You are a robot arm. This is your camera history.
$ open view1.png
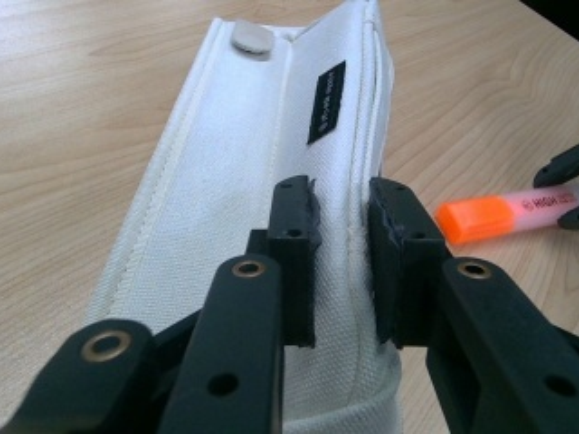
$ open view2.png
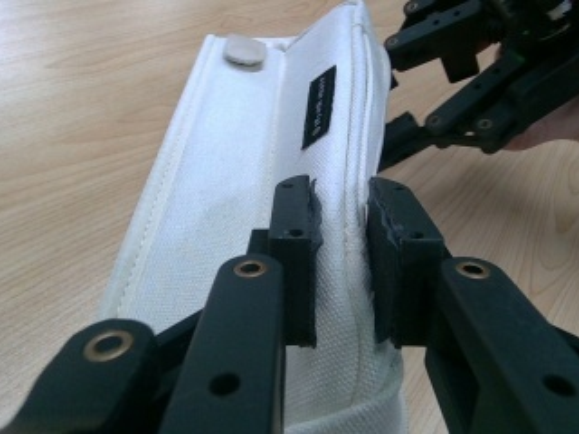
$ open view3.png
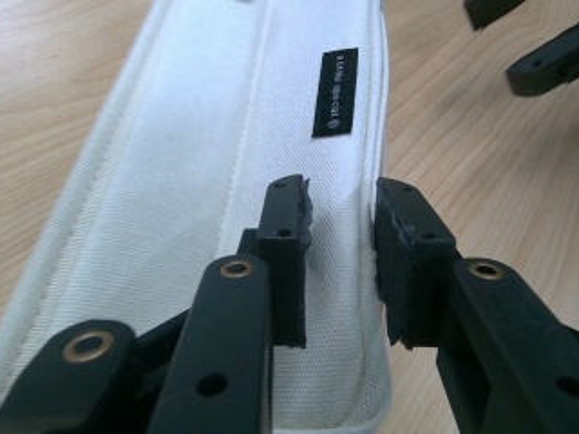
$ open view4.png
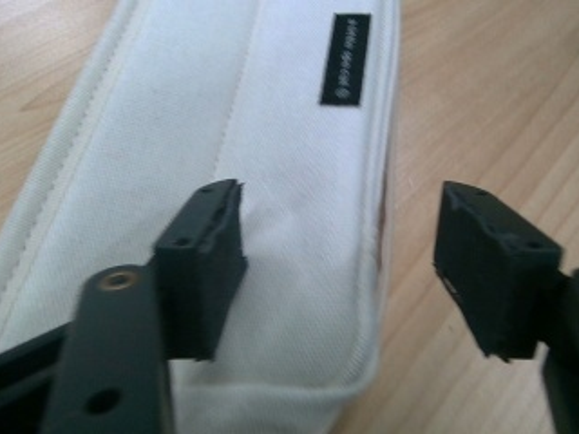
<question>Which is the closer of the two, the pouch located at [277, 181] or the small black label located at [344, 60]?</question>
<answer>The pouch</answer>
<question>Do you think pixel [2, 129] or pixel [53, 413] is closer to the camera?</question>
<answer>Pixel [53, 413]</answer>
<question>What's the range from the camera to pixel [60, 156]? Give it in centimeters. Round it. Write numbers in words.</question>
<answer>Sixteen centimetres</answer>
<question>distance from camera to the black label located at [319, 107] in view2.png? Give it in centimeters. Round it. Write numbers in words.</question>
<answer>Sixteen centimetres</answer>
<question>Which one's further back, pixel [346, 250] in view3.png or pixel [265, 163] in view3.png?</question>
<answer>Pixel [265, 163] in view3.png</answer>
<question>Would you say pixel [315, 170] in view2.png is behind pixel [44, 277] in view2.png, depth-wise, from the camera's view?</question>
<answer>No</answer>
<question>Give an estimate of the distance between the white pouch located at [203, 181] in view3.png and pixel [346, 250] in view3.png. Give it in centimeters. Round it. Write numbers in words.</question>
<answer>Eight centimetres</answer>
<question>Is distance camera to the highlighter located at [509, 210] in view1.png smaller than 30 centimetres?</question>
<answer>Yes</answer>
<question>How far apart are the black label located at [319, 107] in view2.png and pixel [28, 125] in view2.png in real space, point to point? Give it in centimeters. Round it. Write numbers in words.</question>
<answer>Fifteen centimetres</answer>
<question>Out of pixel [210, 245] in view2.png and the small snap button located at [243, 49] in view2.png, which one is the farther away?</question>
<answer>The small snap button located at [243, 49] in view2.png</answer>
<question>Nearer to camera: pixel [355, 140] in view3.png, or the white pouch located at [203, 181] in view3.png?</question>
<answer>Pixel [355, 140] in view3.png</answer>
